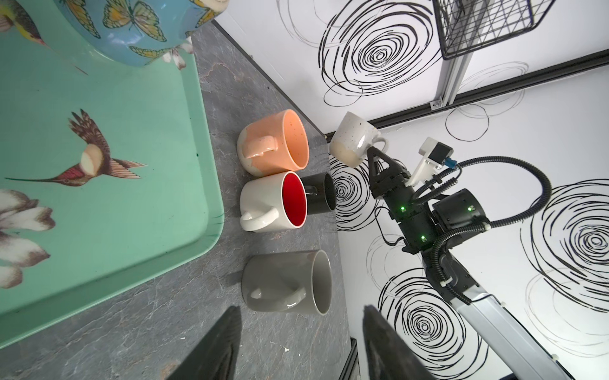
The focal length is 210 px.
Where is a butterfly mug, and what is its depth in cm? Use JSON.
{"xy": [134, 29], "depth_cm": 17.5}
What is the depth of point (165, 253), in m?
0.22
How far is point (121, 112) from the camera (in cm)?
19.9
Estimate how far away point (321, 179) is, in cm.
42.4
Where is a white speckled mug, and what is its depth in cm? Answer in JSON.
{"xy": [356, 135], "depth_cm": 45.0}
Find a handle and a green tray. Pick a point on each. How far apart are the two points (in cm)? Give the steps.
Handle: pixel (250, 223), depth ~ 28.0 cm
Green tray: pixel (132, 227), depth ~ 19.3 cm
Difference across the image ~ 8.8 cm
Depth difference = 28.0 - 19.3 = 8.7 cm
Distance = sqrt(difference across the image**2 + depth difference**2) = sqrt(8.8**2 + 8.7**2) = 12.4 cm
